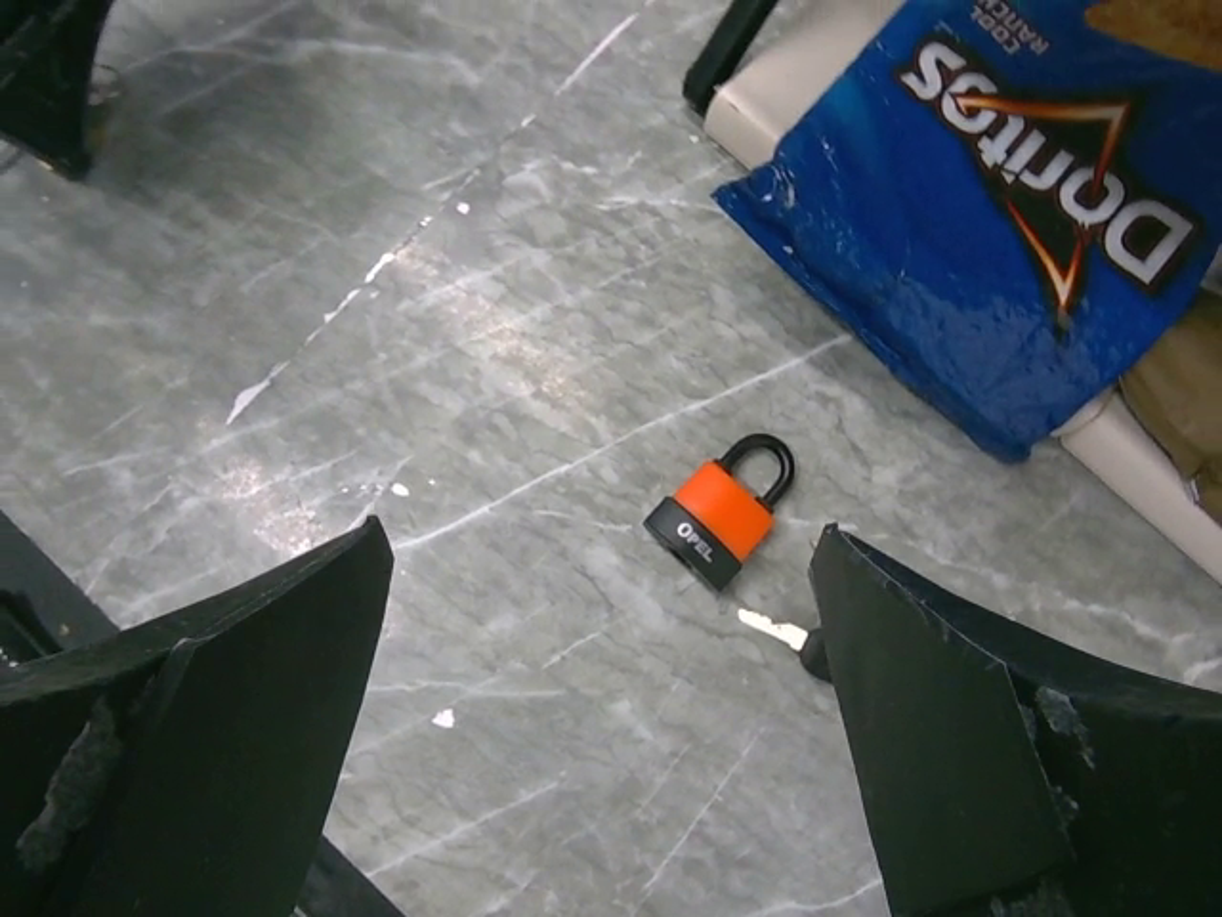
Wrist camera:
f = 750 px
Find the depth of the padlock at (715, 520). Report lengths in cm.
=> 33.1 centimetres
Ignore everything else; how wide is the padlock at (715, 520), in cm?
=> 4.1 centimetres
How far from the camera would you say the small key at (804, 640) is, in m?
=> 0.345 metres
